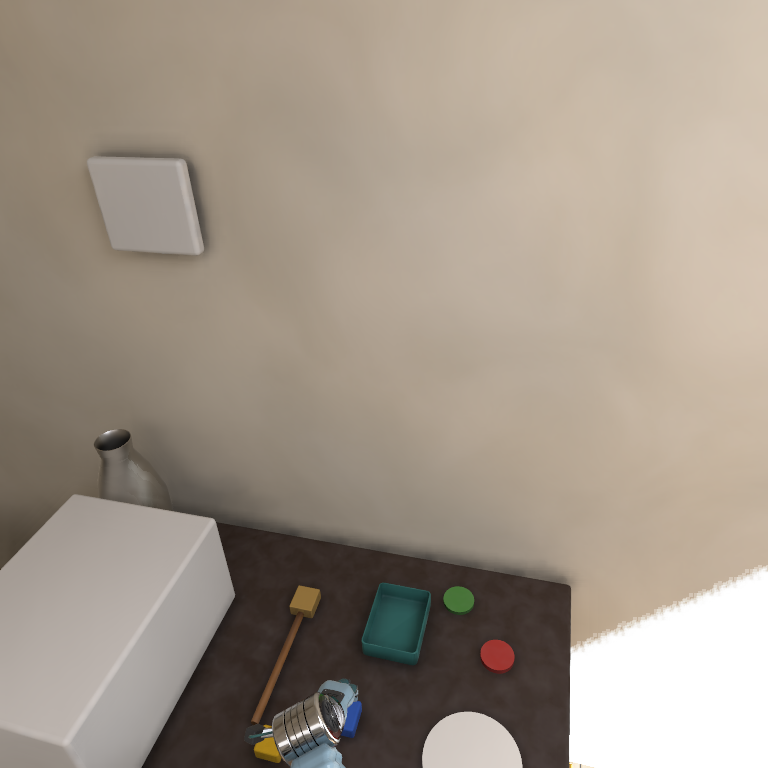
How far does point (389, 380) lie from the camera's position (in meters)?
1.28

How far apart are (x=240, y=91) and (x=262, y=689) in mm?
1138

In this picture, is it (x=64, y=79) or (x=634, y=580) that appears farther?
(x=634, y=580)

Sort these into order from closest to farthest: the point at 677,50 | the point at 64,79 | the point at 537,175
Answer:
the point at 677,50
the point at 537,175
the point at 64,79

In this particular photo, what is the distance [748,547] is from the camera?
4.185 feet

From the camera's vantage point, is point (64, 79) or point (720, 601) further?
point (720, 601)

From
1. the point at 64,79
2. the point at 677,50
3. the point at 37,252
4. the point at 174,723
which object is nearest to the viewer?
the point at 677,50

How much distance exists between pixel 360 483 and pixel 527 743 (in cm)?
62.9

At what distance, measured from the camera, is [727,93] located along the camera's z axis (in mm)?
859

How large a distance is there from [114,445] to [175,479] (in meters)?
0.25

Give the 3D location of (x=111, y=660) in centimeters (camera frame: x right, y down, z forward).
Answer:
(-45.9, 46.6, 103.2)

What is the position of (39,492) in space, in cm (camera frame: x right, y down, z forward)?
(-103.0, 32.5, 183.1)

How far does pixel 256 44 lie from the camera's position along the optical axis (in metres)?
0.98

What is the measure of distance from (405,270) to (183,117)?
18.70 inches

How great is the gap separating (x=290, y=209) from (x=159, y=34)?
34.5 cm

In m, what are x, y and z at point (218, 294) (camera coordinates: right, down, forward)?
(-0.343, -0.186, 1.269)

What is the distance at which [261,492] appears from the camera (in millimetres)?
1574

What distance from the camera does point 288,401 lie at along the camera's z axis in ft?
4.53

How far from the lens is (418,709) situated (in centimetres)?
120.3

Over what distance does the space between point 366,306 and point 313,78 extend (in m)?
0.41

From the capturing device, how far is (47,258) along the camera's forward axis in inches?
52.50

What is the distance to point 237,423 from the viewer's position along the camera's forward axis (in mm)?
1460
